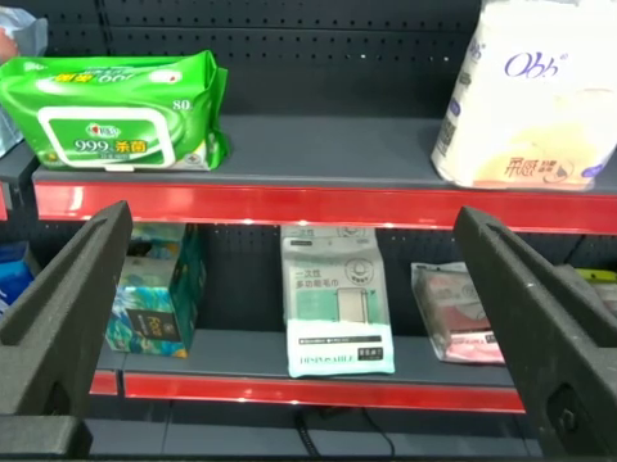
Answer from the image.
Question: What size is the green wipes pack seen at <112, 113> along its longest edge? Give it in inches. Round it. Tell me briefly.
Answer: Best guess, 7 inches.

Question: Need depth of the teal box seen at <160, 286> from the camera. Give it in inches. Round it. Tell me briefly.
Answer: Looks like 23 inches.

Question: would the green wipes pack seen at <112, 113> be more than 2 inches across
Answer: Yep.

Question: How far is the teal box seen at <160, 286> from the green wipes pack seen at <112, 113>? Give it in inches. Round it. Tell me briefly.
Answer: Estimated: 11 inches.

